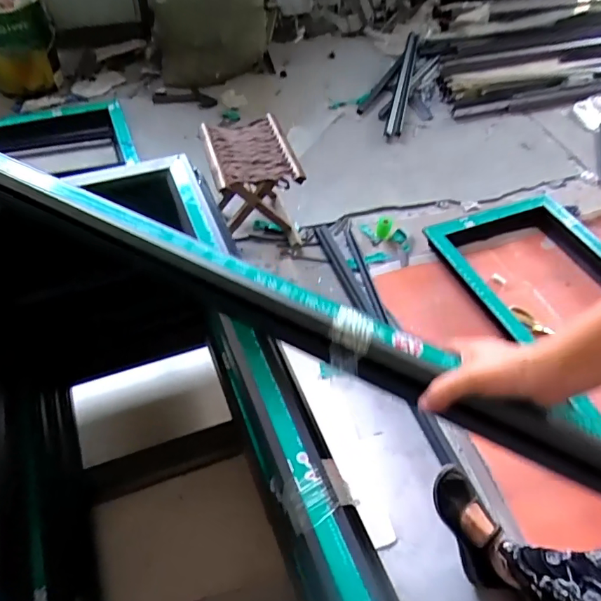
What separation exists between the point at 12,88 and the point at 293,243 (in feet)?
4.53

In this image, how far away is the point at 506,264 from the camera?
59.41 inches

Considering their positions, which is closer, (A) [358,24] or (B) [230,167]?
(B) [230,167]

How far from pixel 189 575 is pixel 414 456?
0.55m

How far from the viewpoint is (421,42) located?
2.26m

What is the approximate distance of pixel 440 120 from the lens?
79.04 inches

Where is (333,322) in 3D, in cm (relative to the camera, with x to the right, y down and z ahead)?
(3.4, 2.4, 50.0)

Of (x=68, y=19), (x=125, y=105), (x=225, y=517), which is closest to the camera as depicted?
(x=225, y=517)

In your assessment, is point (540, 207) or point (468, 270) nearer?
point (468, 270)

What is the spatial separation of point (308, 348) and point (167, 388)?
2.329ft

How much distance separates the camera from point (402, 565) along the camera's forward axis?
940mm

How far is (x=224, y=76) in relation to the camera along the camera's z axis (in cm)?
209.9

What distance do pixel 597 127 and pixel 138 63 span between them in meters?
1.98

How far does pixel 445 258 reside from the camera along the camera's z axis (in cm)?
149.8

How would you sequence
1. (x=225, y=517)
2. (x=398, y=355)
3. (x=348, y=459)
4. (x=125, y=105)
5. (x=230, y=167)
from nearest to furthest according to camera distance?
(x=398, y=355) → (x=225, y=517) → (x=348, y=459) → (x=230, y=167) → (x=125, y=105)

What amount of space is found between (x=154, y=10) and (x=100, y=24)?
330 mm

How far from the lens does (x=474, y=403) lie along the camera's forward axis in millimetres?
460

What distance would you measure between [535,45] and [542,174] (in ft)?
2.81

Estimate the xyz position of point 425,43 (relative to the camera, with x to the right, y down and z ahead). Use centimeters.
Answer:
(58.0, -119.7, 225.8)

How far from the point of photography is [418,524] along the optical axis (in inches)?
40.08

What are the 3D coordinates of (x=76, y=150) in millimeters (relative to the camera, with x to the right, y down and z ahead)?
(-830, -554, 1723)

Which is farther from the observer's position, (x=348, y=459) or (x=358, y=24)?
(x=358, y=24)

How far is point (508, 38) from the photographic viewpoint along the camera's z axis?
2288 millimetres
